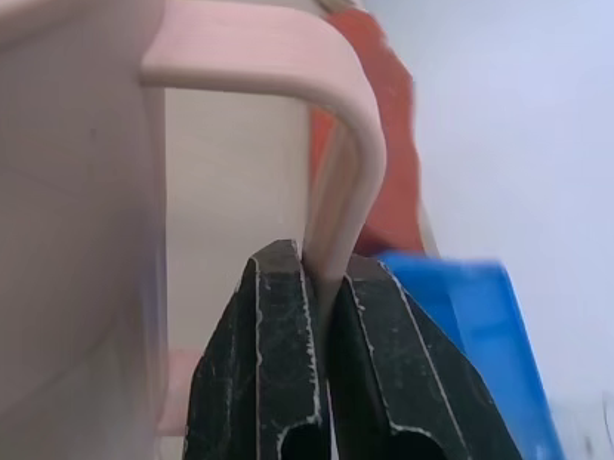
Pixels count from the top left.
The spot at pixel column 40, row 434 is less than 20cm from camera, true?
Yes
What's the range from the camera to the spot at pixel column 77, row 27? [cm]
Roughly 5.8cm
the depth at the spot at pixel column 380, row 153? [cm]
Roughly 6.8cm
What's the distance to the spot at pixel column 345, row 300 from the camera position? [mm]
Roughly 75mm
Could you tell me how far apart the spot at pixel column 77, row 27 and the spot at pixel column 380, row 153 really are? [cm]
Roughly 3.6cm
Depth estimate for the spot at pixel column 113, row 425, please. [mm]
Roughly 98mm
